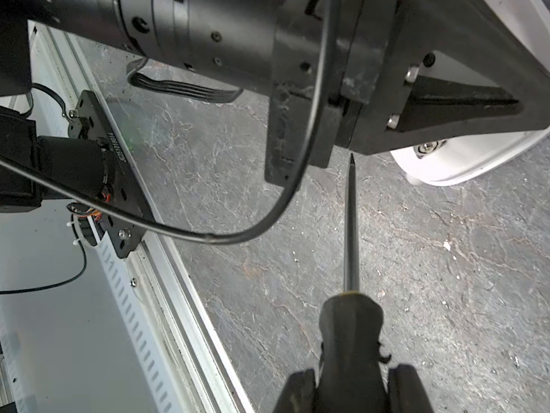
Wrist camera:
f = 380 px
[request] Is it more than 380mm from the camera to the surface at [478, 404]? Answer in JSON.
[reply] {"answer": false}
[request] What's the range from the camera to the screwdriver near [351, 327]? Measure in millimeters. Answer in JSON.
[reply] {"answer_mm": 90}
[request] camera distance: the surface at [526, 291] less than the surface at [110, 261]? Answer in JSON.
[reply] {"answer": true}
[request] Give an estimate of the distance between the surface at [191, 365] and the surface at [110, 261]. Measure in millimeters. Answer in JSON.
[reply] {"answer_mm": 171}
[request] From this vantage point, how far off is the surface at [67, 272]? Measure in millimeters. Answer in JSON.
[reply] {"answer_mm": 573}
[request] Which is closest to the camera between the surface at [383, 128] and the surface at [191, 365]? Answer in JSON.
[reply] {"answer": "surface at [383, 128]"}
